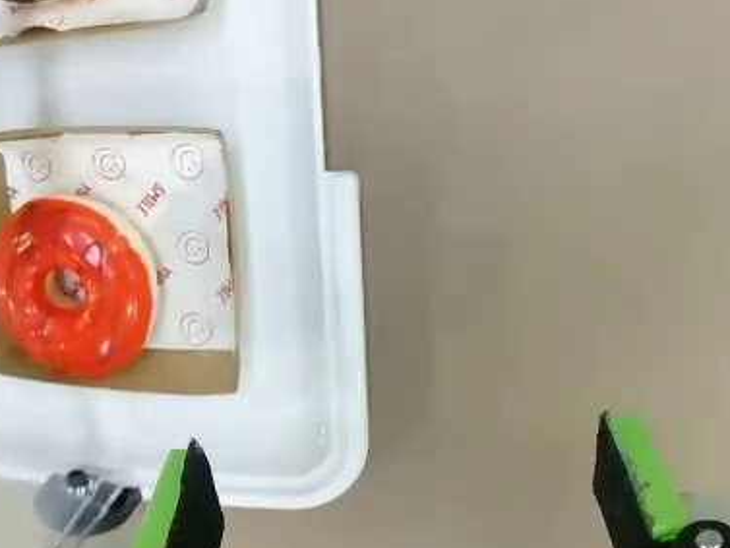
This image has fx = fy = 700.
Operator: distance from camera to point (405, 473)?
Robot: Approx. 38.5 centimetres.
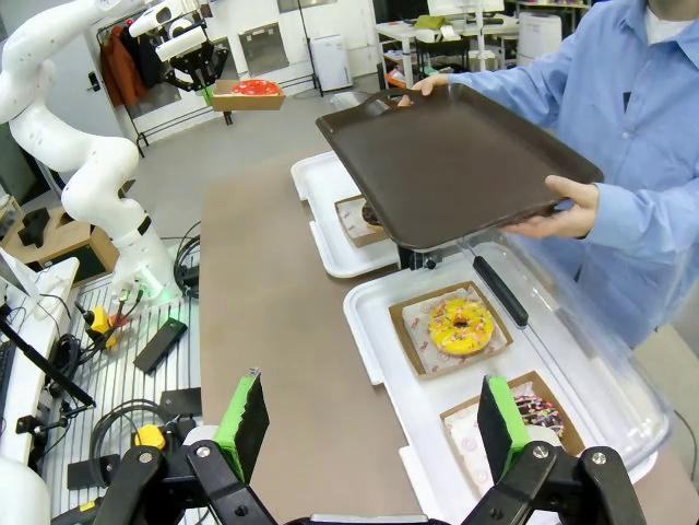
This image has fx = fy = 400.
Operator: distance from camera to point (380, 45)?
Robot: Approx. 324.7 centimetres.
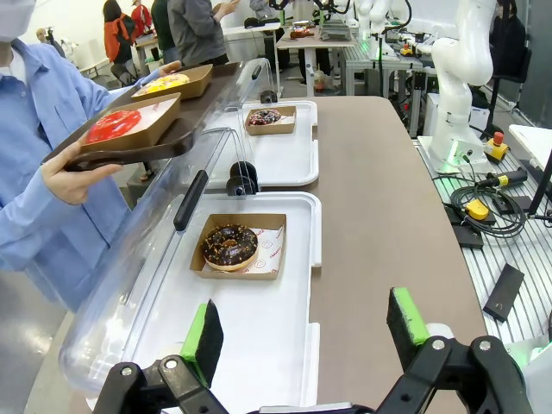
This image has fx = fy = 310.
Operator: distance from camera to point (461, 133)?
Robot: Approx. 83.6 centimetres.
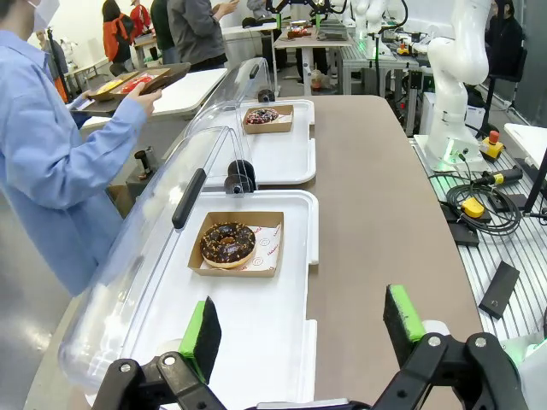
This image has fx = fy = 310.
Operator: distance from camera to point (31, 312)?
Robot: Approx. 140.7 centimetres.
